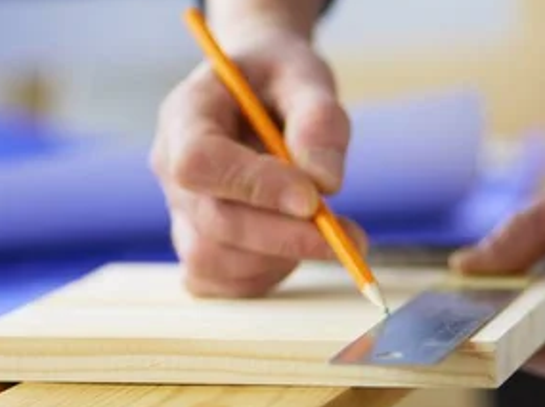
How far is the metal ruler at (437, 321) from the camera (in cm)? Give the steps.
Opposite edges: (331, 362), (521, 289)
Physical size ≈ 7.5 cm
Size in the image = √((521 − 331)² + (362 − 289)²) = 204 px
Focal length ≈ 3010 px
Depth = focal length × physical size / size in the image = 3010 × 7.5 / 204 = 110.7 cm
